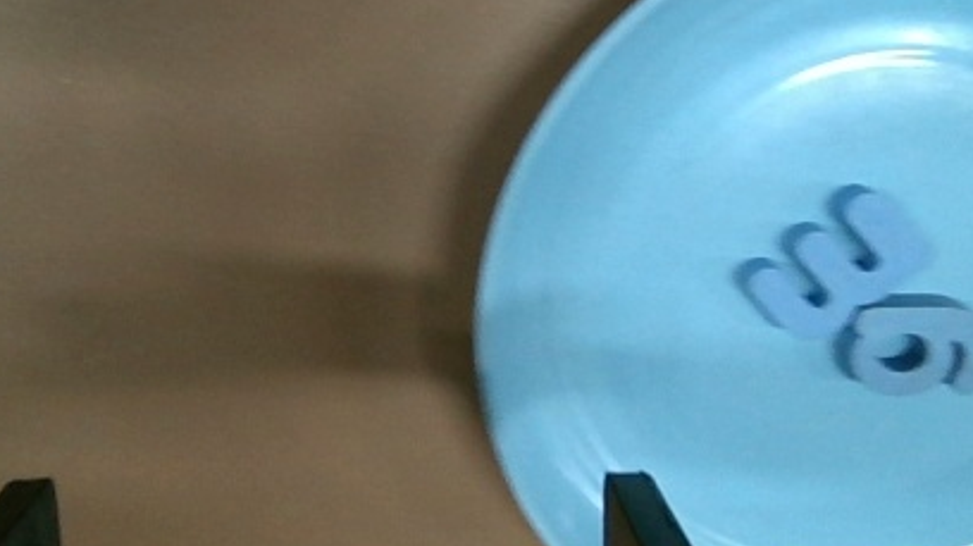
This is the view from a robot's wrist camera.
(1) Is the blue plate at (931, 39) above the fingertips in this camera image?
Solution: yes
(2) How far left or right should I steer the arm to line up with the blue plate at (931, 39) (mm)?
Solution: right: 133
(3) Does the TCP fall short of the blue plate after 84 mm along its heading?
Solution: no
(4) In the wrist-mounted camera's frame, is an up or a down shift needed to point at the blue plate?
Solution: up
